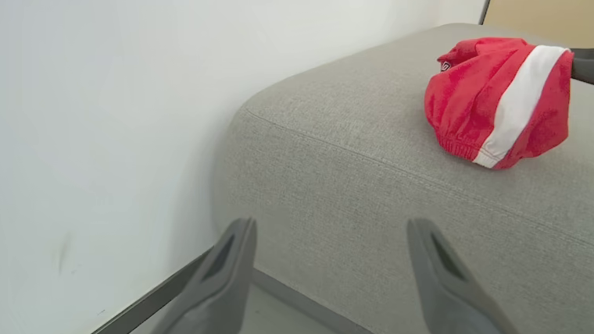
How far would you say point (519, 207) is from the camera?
340 mm

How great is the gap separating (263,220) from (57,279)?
9.41 inches

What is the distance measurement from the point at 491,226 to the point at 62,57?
0.425 metres

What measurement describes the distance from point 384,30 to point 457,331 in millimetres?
919

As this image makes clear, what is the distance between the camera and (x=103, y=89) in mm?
407

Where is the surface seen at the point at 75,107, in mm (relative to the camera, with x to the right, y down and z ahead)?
(-214, -58, 391)

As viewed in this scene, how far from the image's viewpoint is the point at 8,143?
35.5 centimetres

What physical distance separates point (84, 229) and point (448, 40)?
0.726 meters

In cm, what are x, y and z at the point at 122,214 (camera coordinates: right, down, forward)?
(-21.3, 5.9, 49.0)

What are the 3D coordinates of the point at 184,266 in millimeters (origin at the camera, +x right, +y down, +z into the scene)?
(-180, 162, 635)

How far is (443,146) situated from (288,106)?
197mm

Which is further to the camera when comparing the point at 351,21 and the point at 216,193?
the point at 351,21

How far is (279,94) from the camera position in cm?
50.8

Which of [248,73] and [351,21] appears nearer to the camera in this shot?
[248,73]

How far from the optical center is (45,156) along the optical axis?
0.386 m

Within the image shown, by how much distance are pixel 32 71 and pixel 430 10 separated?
1072 mm

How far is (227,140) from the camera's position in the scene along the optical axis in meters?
0.513

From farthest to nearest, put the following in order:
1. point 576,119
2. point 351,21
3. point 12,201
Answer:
point 351,21, point 576,119, point 12,201

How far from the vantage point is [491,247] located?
343mm

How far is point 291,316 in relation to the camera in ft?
1.978

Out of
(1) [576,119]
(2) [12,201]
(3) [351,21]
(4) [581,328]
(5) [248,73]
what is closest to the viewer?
(4) [581,328]

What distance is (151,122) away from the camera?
470mm

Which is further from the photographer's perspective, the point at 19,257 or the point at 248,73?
the point at 248,73
